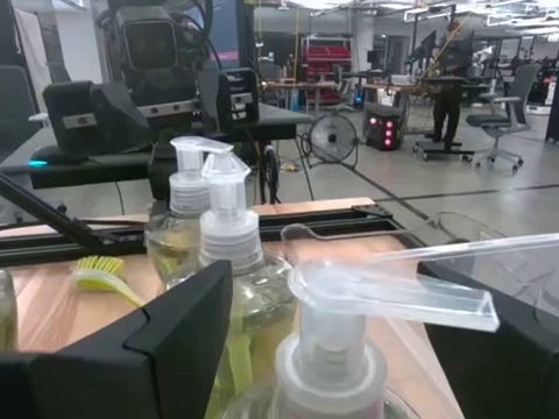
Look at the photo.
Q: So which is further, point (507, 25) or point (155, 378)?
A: Point (507, 25)
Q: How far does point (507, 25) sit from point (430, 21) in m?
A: 1.12 m
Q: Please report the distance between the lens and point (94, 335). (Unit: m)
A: 0.06 m
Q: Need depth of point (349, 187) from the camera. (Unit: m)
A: 4.06 m
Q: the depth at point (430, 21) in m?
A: 5.45 m
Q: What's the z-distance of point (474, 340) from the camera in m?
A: 0.08 m
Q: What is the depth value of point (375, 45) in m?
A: 5.65 m
